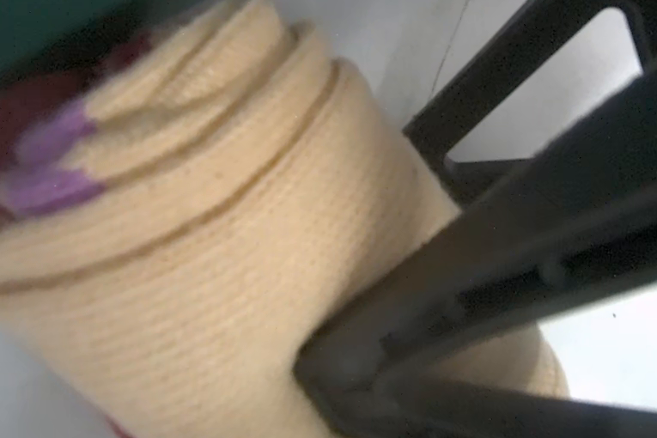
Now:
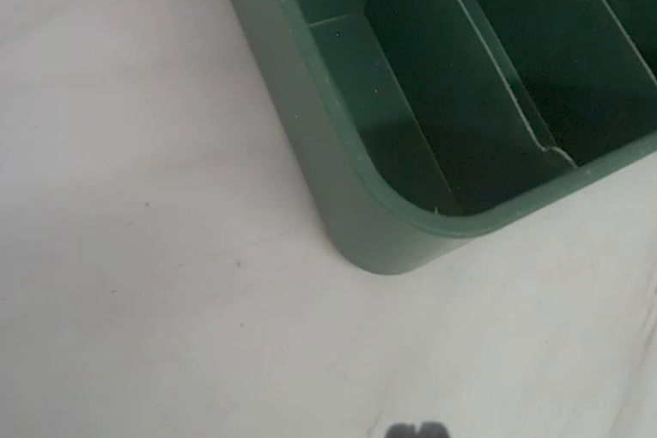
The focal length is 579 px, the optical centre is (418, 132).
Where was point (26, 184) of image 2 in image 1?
out of view
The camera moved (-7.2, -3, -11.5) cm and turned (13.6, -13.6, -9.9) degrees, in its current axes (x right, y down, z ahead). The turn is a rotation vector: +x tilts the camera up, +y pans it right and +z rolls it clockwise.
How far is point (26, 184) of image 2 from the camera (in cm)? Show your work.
Match in image 1: out of view, so can't triangulate
Depth by eye ≈ 19.9 cm
